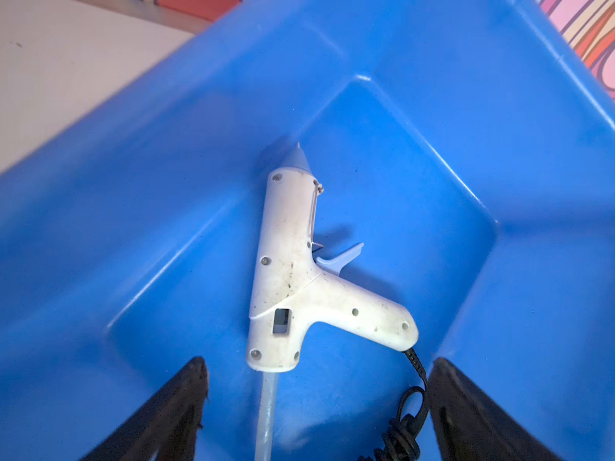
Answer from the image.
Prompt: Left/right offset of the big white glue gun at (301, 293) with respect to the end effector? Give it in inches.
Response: 0.4 inches left

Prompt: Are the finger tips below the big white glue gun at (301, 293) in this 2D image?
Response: yes

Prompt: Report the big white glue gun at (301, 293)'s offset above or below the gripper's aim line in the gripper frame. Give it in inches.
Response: 1.5 inches down

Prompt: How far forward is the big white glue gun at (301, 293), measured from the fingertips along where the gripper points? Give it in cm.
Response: 8.6 centimeters

